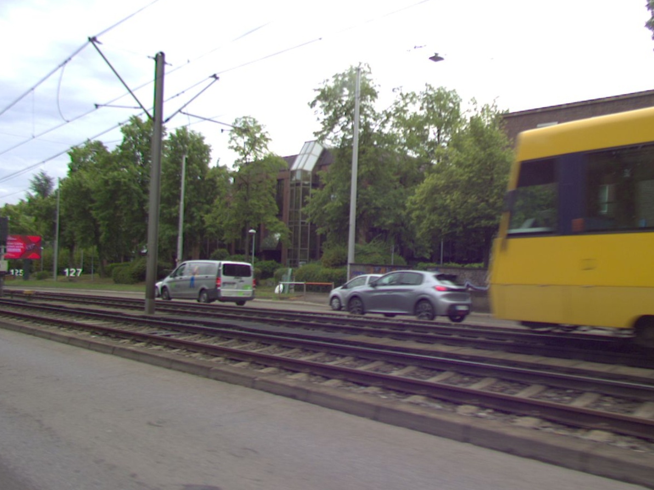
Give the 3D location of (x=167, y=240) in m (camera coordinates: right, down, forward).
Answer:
(-13.10, -0.33, 47.53)

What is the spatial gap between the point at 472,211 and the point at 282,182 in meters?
30.9

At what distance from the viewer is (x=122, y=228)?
178ft

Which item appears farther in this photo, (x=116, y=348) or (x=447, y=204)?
(x=447, y=204)

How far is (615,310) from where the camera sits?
7147 millimetres

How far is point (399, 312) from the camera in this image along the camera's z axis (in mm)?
15048

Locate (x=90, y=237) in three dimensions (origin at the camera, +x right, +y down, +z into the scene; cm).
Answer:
(-2407, -74, 5960)

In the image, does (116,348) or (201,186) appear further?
(201,186)

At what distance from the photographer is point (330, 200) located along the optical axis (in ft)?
118

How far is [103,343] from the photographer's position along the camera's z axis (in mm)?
11792

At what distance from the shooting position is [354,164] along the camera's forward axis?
35999 millimetres

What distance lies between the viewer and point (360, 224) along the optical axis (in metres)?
34.8

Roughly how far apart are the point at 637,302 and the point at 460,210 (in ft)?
51.0

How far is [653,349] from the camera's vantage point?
861cm

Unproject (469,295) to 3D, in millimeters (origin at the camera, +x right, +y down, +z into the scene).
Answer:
(3632, 1247, 13625)

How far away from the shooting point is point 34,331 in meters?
13.1

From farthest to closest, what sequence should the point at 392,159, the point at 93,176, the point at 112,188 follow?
1. the point at 93,176
2. the point at 112,188
3. the point at 392,159

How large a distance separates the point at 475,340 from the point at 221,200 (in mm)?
34266

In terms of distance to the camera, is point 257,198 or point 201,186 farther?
point 201,186

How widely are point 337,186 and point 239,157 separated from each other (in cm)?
1052

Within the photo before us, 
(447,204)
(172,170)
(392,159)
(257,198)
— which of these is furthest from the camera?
(172,170)

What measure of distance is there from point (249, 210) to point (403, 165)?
12.0 metres

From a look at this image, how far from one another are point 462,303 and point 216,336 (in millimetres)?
5966
